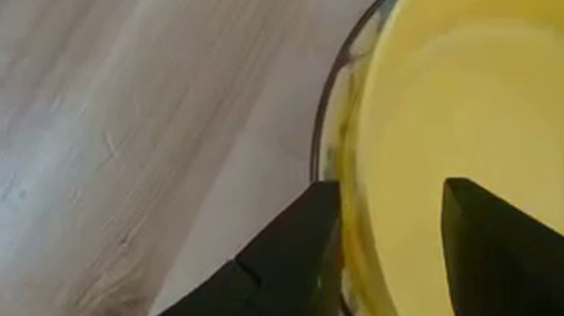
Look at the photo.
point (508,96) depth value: 0.167m
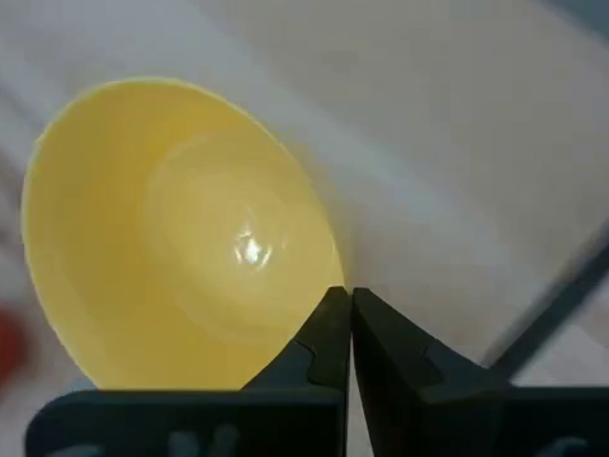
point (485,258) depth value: 0.331m
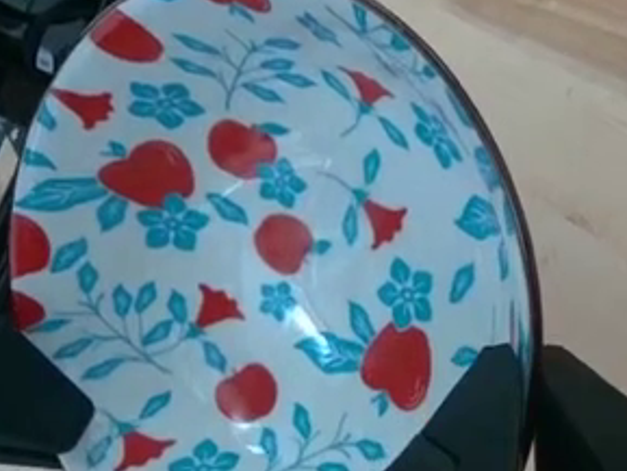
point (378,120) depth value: 0.136m
